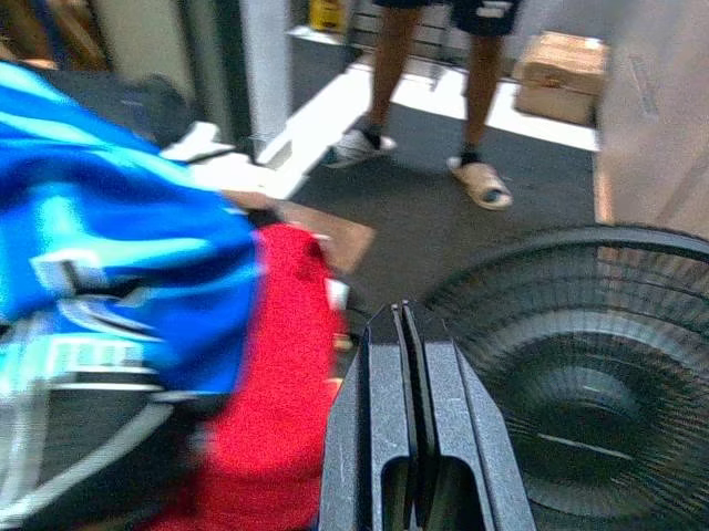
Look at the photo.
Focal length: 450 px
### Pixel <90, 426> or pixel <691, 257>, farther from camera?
pixel <691, 257>

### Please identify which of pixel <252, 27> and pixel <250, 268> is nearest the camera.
pixel <250, 268>

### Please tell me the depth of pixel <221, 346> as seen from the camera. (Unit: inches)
8 inches

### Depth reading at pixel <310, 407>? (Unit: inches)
8 inches

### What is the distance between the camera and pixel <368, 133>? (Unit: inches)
55 inches

